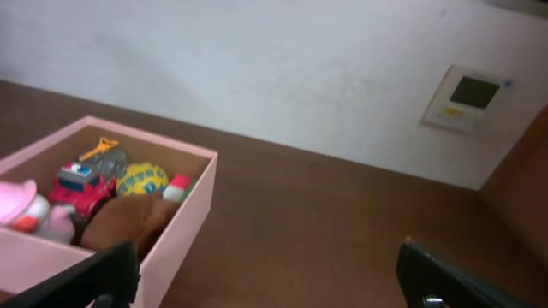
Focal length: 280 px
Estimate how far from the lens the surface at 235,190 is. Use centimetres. 47.7 cm
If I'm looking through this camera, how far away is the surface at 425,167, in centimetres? 66.4 cm
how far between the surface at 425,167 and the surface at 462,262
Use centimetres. 26.2 cm
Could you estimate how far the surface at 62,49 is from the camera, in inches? 22.4 in
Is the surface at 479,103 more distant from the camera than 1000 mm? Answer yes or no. no
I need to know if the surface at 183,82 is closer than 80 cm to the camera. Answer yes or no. yes
